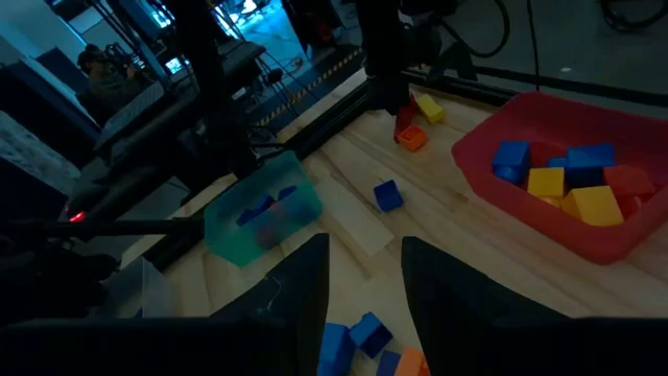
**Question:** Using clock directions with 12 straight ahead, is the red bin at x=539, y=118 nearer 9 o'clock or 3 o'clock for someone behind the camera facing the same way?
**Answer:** 3 o'clock

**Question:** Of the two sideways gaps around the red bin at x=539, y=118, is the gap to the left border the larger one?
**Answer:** yes

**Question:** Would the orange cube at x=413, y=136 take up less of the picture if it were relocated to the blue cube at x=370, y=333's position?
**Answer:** no

